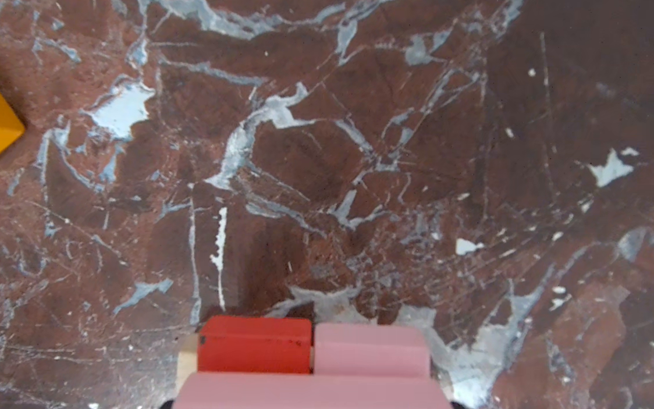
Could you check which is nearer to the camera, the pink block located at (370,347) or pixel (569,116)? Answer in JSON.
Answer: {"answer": "pink block located at (370,347)"}
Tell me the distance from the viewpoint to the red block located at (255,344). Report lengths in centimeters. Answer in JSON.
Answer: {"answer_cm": 10.1}
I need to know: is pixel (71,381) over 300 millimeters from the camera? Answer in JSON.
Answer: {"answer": false}
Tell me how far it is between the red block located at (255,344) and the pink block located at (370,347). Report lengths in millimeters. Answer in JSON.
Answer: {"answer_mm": 29}
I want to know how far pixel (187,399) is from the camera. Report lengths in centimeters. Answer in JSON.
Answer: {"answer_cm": 8.6}
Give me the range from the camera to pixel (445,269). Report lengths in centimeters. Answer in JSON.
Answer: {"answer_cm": 13.0}
